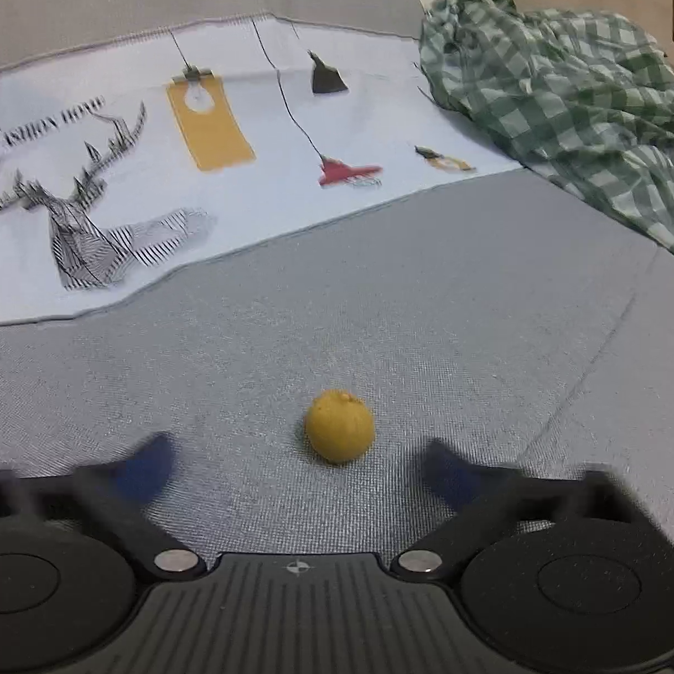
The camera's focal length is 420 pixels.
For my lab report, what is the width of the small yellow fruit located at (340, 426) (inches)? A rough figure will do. Something like 1 inch.
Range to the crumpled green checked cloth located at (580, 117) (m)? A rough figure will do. It's roughly 0.41 meters from the lens.
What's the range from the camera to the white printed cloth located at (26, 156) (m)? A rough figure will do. About 0.29 meters.
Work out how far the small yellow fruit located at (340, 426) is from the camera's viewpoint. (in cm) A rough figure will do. The depth is 14 centimeters.
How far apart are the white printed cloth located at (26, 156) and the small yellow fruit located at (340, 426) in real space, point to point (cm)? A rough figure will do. It's about 37 centimeters.
